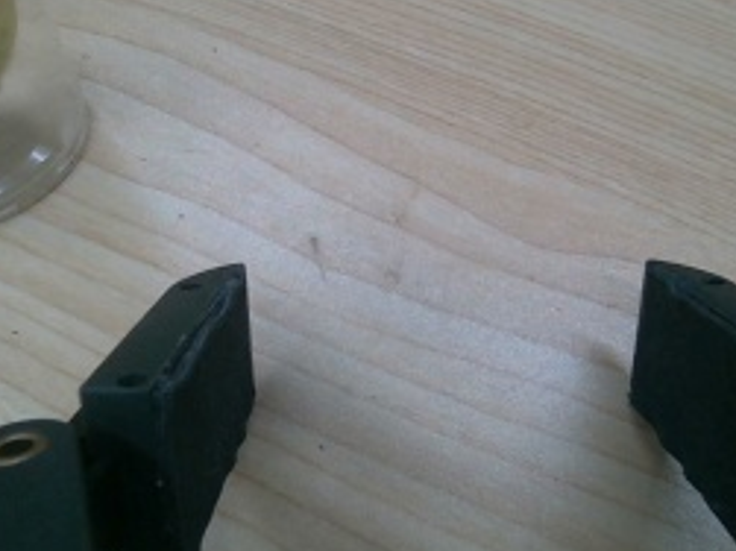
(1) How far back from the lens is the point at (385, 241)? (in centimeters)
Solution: About 12.2 centimeters.
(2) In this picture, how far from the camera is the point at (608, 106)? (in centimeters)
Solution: 13.7 centimeters from the camera.
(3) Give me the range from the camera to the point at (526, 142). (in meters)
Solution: It's roughly 0.133 meters from the lens.
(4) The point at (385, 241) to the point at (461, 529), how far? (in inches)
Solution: It comes to 2.1 inches.
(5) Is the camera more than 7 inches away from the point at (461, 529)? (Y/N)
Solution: N
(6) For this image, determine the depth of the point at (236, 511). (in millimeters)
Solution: It's roughly 99 millimeters from the lens.
